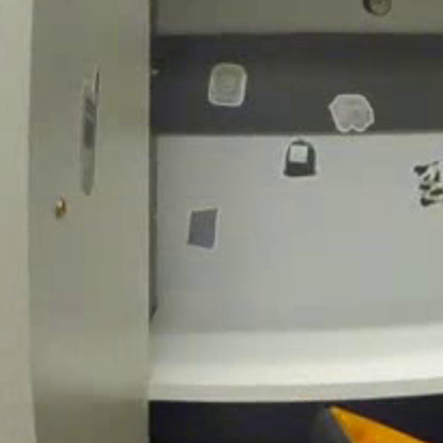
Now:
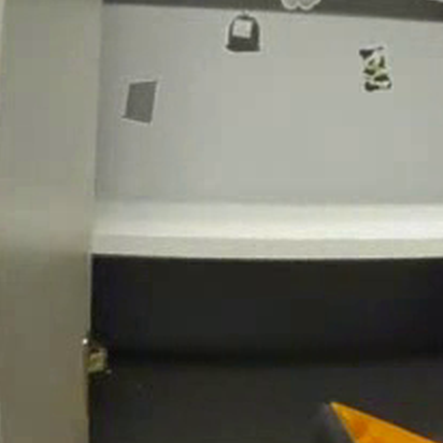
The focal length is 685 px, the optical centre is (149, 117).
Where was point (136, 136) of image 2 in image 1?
[198, 264]
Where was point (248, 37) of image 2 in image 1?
[304, 162]
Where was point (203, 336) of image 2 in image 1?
out of view
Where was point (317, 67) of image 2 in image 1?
[372, 187]
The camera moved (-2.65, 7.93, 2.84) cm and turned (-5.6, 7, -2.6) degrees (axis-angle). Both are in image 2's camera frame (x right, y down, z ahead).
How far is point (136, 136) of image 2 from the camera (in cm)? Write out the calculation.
Match in image 1: (198, 264)
Lens distortion: too large to triangulate
Estimated depth: about 68.2 cm
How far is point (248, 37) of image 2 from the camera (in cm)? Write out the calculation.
Match in image 1: (304, 162)
Lens distortion: too large to triangulate
Estimated depth: about 68.7 cm
